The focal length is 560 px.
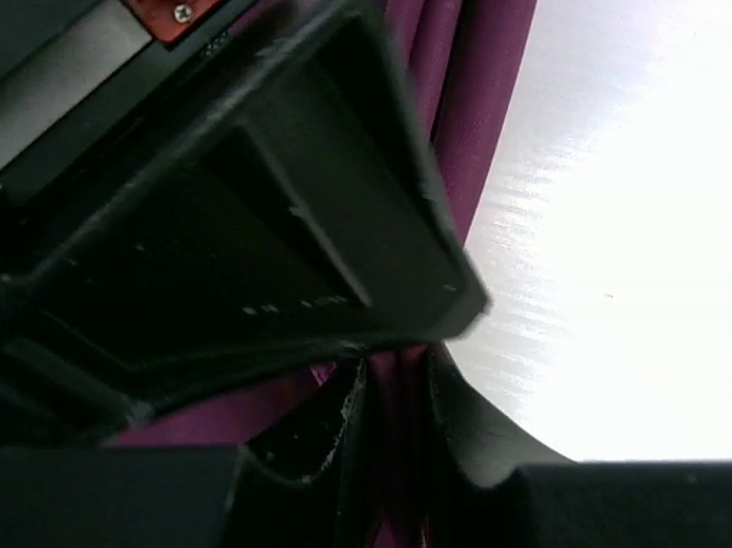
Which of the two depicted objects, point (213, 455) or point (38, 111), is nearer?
point (213, 455)

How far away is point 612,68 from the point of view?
147 mm

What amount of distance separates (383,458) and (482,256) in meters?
0.059

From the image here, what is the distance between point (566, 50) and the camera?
0.149 m

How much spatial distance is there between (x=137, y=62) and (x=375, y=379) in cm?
8.9

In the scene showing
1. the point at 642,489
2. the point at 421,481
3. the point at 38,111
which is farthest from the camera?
the point at 421,481

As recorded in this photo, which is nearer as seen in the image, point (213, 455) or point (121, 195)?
point (213, 455)

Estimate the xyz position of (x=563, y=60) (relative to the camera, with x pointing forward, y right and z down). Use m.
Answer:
(0.149, 0.053, -0.058)

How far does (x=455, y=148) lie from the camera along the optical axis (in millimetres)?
138

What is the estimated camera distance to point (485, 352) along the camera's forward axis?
0.152 metres

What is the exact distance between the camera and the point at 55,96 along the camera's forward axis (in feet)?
0.204

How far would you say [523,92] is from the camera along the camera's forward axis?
15.0cm

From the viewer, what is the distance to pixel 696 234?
0.471 feet

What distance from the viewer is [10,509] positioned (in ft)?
0.110

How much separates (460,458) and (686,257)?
0.104 m

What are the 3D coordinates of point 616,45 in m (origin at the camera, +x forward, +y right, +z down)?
(0.147, 0.067, -0.062)

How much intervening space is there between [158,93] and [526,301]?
11.1cm

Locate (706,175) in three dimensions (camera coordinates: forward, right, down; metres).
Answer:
(0.143, 0.091, -0.026)

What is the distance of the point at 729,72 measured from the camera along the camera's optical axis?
5.60 inches

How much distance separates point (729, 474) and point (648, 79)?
0.462 feet

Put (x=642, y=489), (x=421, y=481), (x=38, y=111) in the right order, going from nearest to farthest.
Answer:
(x=642, y=489) → (x=38, y=111) → (x=421, y=481)

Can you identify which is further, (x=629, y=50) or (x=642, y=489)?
(x=629, y=50)
